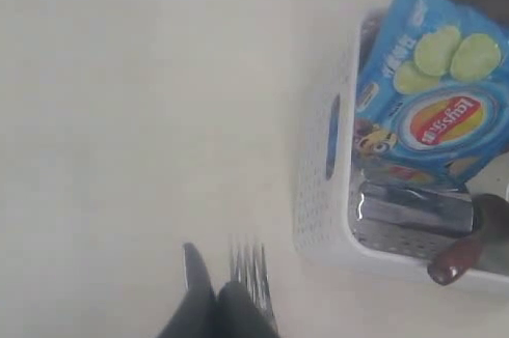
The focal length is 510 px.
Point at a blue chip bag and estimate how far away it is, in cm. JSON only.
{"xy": [454, 82], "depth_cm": 28.6}
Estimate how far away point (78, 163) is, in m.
0.33
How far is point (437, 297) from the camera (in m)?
0.37
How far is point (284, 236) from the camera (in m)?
0.35
